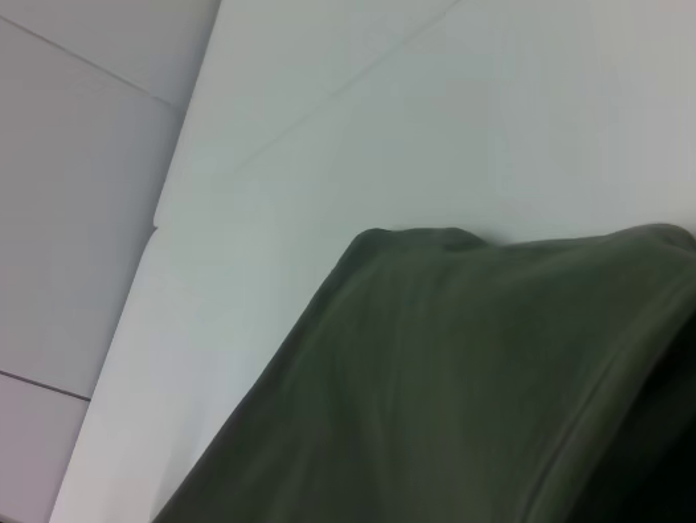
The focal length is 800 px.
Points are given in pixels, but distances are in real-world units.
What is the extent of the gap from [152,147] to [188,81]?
114mm

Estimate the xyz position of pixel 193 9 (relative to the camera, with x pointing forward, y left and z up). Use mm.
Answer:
(1087, 210, 343)

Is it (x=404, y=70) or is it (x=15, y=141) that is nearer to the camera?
(x=404, y=70)

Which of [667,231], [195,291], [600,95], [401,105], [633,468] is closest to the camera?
[633,468]

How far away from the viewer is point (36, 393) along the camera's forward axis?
33.97 inches

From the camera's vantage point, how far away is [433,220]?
0.44 meters

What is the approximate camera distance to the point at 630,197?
32.2 cm

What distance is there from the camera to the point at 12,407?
2.776ft

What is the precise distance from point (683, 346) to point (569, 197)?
13.1 centimetres

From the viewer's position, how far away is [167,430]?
655 millimetres

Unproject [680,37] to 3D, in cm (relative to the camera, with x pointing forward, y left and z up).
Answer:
(33.3, -13.6, 9.1)

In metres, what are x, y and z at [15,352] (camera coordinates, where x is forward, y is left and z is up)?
(0.859, 0.357, -0.098)

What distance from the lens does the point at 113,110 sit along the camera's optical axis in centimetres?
98.6

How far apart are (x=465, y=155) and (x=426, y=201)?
0.03m

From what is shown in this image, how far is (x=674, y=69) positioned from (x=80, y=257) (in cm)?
74.2

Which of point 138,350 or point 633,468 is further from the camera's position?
point 138,350

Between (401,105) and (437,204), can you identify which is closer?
(437,204)

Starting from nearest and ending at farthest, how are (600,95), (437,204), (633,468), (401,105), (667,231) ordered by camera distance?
(633,468), (667,231), (600,95), (437,204), (401,105)

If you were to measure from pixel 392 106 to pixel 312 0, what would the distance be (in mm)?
282

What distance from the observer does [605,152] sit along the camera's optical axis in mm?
345

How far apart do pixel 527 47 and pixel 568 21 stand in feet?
0.09

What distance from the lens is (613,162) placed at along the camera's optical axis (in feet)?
1.11

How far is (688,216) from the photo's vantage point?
29.4 cm
